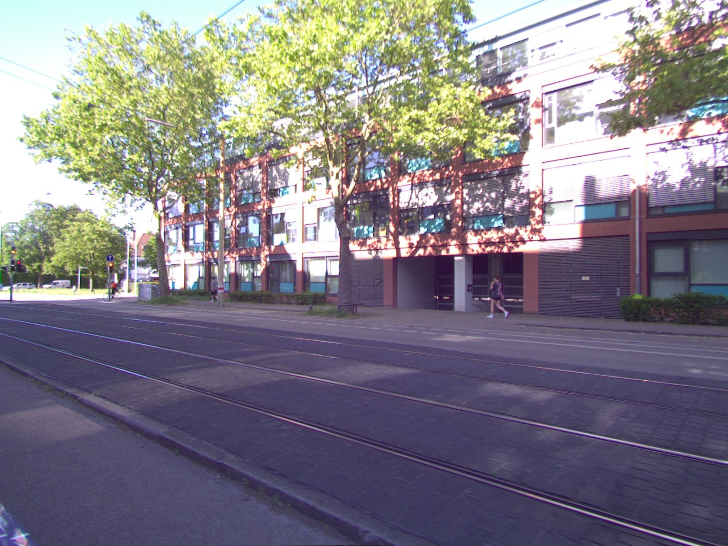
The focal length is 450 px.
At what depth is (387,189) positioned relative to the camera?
25040 mm

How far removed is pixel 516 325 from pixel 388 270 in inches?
388

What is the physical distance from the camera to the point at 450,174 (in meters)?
22.5

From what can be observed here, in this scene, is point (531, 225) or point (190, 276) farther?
point (190, 276)

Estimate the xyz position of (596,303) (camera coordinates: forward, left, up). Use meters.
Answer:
(18.47, -9.19, -1.17)

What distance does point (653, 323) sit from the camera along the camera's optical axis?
49.8 feet

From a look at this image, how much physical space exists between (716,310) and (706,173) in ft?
16.0

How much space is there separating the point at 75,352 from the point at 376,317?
501 inches

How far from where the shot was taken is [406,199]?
24167 mm

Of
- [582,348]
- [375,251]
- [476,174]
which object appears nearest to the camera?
[582,348]

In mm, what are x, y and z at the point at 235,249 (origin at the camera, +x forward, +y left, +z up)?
(33947, 9769, 1763)

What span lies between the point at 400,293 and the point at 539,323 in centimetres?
1033

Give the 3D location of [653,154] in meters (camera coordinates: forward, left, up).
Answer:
(17.35, -10.71, 4.25)

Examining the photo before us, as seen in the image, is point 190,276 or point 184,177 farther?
point 190,276

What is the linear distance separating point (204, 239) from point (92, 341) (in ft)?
91.7

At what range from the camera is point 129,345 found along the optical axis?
9.15 m

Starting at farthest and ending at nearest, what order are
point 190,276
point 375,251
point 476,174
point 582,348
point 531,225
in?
point 190,276 → point 375,251 → point 476,174 → point 531,225 → point 582,348

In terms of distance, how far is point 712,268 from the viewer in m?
16.4

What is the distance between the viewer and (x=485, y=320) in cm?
1760

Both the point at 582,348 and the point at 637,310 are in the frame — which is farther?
the point at 637,310

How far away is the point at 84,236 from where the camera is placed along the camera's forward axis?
4847 centimetres

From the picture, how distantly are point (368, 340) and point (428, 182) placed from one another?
14.6m

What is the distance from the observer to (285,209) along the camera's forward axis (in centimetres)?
3032
